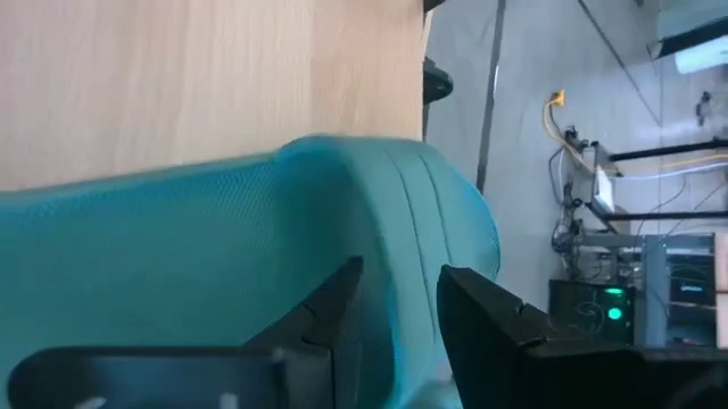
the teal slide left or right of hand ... Left.
